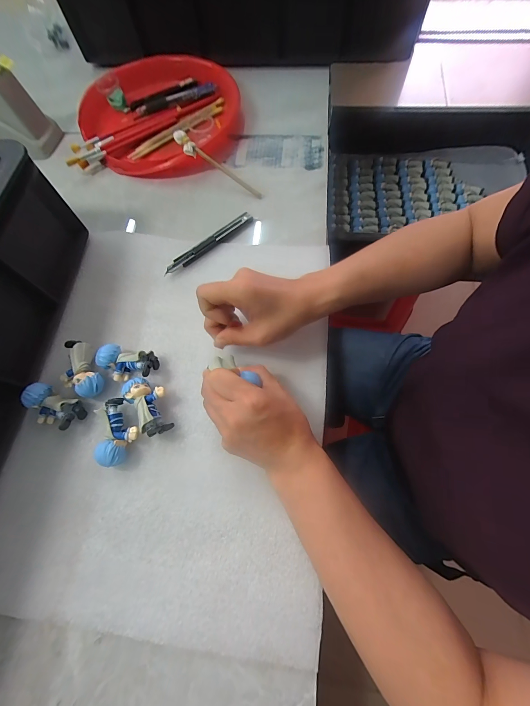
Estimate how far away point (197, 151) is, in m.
0.410
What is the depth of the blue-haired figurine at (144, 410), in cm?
30.0
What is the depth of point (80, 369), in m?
0.304
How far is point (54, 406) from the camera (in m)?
0.291
